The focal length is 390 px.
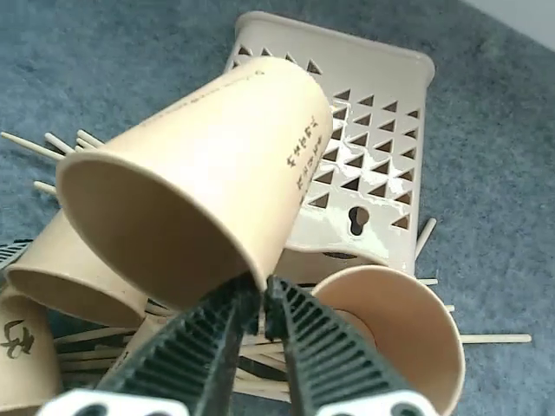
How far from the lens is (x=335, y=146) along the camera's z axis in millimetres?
231

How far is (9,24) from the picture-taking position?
1.083 feet

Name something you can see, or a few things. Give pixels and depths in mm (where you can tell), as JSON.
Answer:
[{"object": "basket", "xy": [381, 113], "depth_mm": 247}, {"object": "tan paper cup", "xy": [200, 191]}]

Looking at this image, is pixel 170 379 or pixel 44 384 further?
pixel 44 384

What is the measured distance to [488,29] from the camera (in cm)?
37.3

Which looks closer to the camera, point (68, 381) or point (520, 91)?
point (68, 381)

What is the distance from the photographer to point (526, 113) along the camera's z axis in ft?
1.130

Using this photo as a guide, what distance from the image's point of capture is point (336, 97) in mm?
248

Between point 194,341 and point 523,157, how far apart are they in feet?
1.086

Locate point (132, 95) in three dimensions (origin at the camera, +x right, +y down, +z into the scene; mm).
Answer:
(-126, -91, 318)

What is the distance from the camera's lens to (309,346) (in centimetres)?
9.2

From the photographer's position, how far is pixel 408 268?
20.6 cm

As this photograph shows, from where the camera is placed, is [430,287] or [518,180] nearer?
[430,287]

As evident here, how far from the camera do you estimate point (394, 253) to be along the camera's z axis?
205 millimetres

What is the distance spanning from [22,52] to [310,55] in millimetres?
245

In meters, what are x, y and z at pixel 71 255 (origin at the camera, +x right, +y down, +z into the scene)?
(-0.105, 0.023, 0.190)

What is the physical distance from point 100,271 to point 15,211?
0.476 feet

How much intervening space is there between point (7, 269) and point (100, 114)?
157 millimetres
